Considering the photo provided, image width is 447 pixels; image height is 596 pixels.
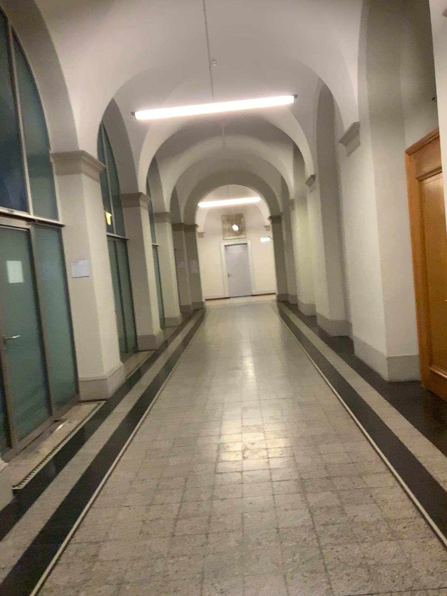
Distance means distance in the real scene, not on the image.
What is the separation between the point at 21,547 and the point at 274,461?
1782 mm

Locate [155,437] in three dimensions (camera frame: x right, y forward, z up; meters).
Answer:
(-0.59, 4.43, -1.30)

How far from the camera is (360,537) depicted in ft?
8.61

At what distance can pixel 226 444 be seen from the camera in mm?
4125

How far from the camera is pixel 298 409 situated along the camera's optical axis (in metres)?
4.85

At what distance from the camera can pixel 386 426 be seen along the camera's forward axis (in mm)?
4199

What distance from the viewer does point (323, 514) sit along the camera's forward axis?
9.47 ft

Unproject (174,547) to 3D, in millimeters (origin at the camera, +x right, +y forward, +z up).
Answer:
(-260, 2701, -1389)

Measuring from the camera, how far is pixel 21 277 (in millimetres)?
4867

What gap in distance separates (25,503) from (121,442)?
1.09 metres

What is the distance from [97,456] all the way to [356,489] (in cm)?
213

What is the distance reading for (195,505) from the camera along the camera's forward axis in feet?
10.3

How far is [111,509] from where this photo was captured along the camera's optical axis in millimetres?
3195

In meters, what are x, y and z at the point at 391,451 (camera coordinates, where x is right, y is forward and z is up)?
(1.25, 3.68, -1.19)

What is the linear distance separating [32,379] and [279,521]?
3.02m

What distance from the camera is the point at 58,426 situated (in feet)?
16.0
